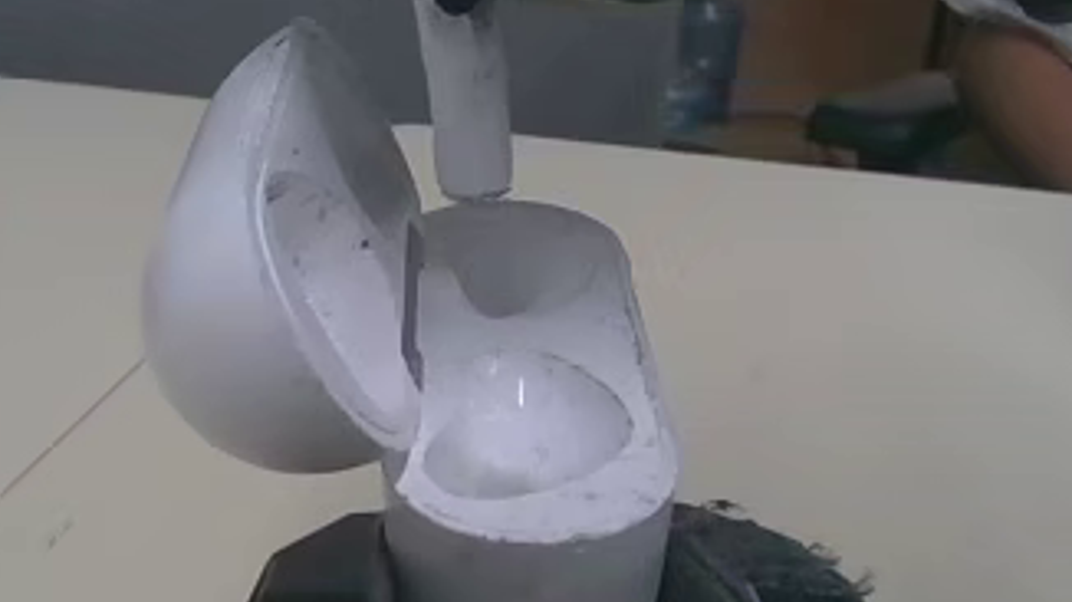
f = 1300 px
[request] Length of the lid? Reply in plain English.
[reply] The longest side of the lid is approximately 33 mm.
